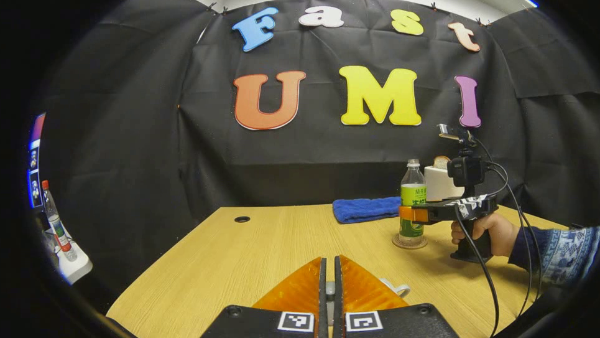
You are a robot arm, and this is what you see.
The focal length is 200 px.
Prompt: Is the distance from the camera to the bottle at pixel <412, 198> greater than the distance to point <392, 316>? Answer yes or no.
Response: yes

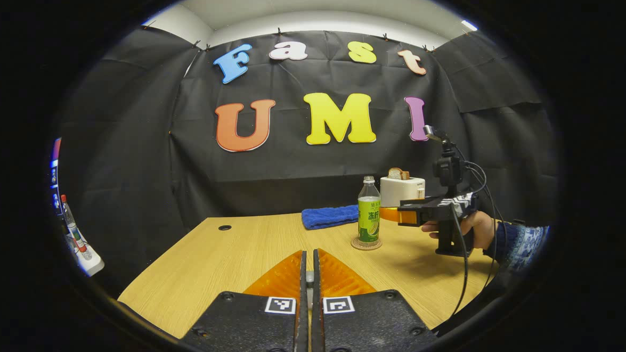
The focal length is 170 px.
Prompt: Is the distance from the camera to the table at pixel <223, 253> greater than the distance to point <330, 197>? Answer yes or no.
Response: no

